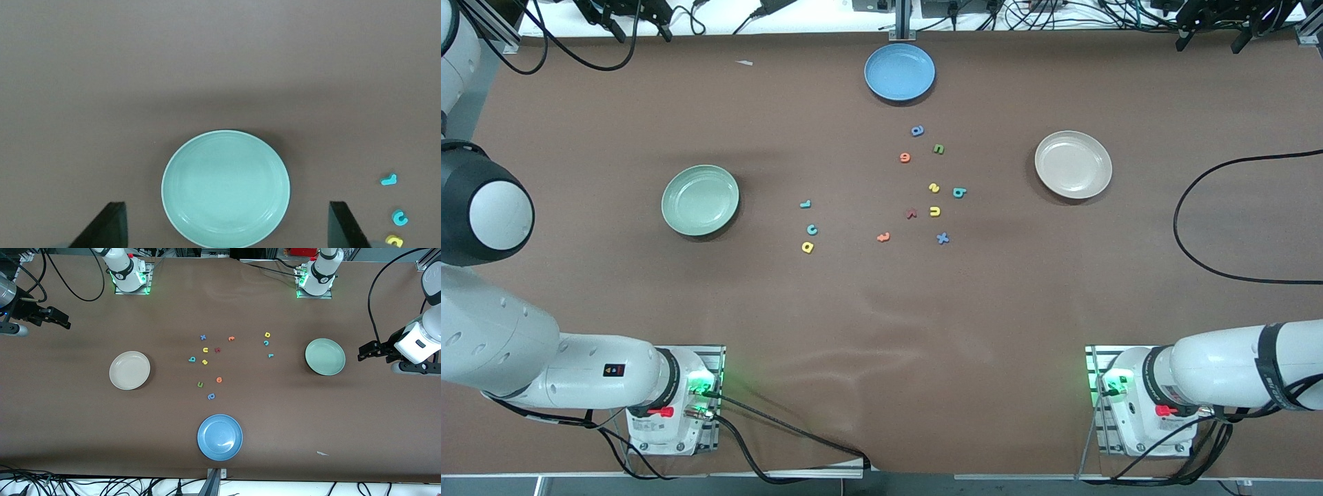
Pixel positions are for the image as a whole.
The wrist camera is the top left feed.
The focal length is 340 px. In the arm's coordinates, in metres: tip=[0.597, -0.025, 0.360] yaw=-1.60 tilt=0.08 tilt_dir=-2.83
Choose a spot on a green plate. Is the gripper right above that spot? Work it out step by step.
Green plate: at (226, 189)
Going straight down, the gripper lands at: (236, 81)
Gap right in the image ≈ -0.021 m
Gap up in the image ≈ -0.174 m
Image right, in the arm's axes = (cos(yaw), sin(yaw)) = (cos(-1.60), sin(-1.60)) = (-0.029, -1.000)
Image up, in the arm's axes = (-sin(yaw), cos(yaw)) = (1.000, -0.029)
Move = gap right × image right + gap up × image up = -0.021 × (-0.029, -1.000) + (-0.174) × (1.000, -0.029) = (-0.173, 0.026) m
Target = tip + move = (0.597, -0.025) + (-0.173, 0.026) = (0.424, 0.001) m
Distance to move = √((-0.173)² + 0.026²) = 0.175 m
Lined up (within 0.02 m)? 0.175 ≥ 0.02, so no
